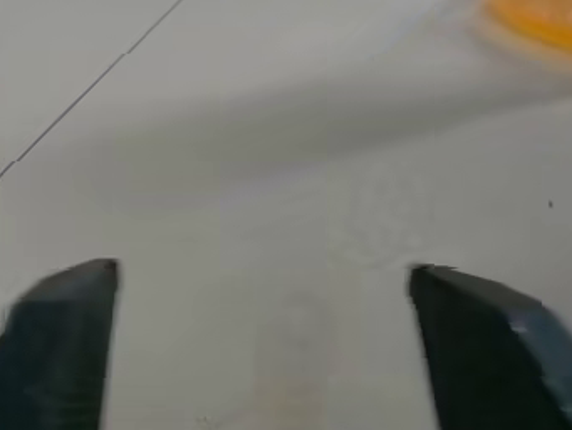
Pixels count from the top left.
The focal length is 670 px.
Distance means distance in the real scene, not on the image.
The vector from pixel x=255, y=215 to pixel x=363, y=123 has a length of 2.4 inches.
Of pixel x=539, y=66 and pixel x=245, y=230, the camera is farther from pixel x=539, y=66.
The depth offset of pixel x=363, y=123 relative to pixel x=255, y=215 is 1.5 inches.
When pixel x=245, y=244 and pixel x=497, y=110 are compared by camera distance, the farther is pixel x=497, y=110.
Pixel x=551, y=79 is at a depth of 10.2 inches.
